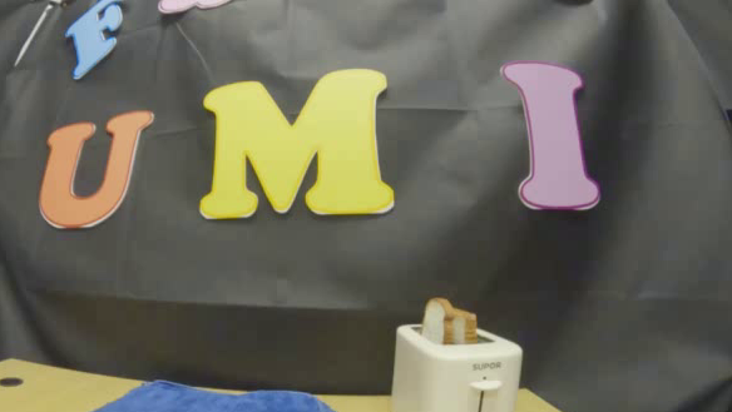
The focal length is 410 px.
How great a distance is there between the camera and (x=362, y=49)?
0.814 metres

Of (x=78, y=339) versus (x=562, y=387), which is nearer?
(x=562, y=387)

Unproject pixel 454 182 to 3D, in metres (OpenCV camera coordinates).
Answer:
(0.151, -0.052, 0.701)

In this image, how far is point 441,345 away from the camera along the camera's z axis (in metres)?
0.508

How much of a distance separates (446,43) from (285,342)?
0.741 metres

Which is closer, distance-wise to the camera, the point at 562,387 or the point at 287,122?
the point at 562,387

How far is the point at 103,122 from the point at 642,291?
125.0 cm

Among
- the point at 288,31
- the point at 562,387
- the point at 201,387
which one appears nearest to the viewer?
the point at 562,387

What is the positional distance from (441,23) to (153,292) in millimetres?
877

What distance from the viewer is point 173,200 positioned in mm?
794

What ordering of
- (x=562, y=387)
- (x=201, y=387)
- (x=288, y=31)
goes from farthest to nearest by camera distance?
(x=288, y=31) → (x=201, y=387) → (x=562, y=387)

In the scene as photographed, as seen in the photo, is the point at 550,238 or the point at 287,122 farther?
the point at 287,122

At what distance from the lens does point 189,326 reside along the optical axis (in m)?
0.719

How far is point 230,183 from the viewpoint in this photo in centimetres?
78.1

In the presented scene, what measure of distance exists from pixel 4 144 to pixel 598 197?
1.471 meters

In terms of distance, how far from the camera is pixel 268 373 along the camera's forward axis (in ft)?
2.298

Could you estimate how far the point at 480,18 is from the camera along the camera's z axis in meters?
0.790

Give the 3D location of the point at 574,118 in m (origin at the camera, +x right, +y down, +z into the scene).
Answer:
(0.387, -0.207, 0.691)

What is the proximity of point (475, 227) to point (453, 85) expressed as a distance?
0.305 m

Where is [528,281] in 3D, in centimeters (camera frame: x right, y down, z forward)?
(28.1, 12.7, 66.3)

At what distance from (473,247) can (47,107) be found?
1.203 meters

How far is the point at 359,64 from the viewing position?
80.2cm

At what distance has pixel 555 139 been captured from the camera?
2.257 ft
